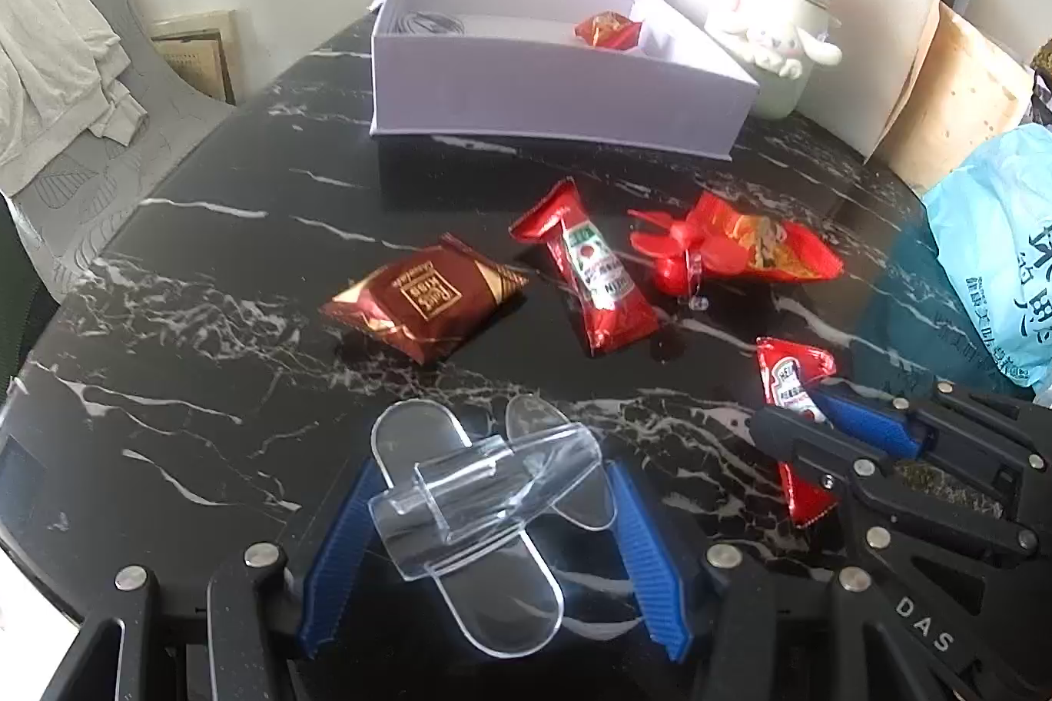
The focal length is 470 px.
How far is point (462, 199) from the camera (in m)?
0.21
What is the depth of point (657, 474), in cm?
14.7
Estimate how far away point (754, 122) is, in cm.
31.6
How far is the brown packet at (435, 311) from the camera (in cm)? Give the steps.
Real span ≈ 3.8 cm
Edge pixels: (401, 259), (457, 345)
Span in pixels = √((457 - 401)² + (345 - 259)²) = 103 px
Distance from the camera = focal length · real span / span in pixels = 470 · 3.8 / 103 = 17.3 cm
